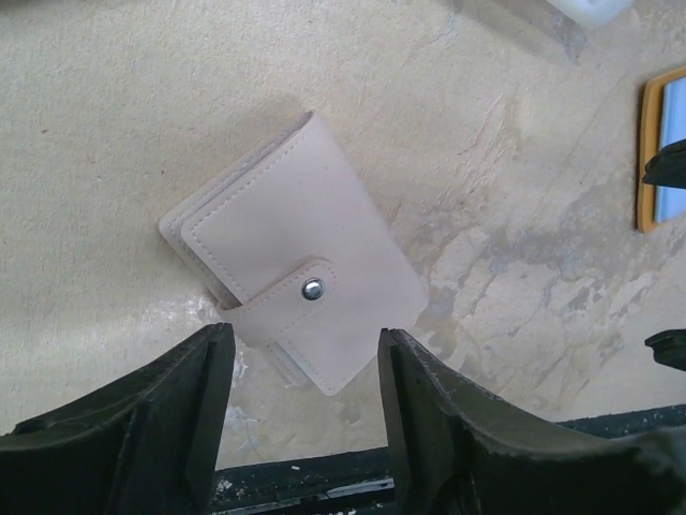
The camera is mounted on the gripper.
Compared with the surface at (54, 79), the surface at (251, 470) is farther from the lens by 7.6 cm.
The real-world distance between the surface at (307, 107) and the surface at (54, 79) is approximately 9.3 cm.
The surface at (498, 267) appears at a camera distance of 27.4 cm.
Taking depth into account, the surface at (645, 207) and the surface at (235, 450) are 30.9 cm apart.
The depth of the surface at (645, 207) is 32.3 cm.
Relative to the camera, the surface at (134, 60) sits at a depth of 16.0 cm.
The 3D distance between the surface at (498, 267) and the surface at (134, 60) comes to 21.5 cm.
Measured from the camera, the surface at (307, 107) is 19.6 cm away.
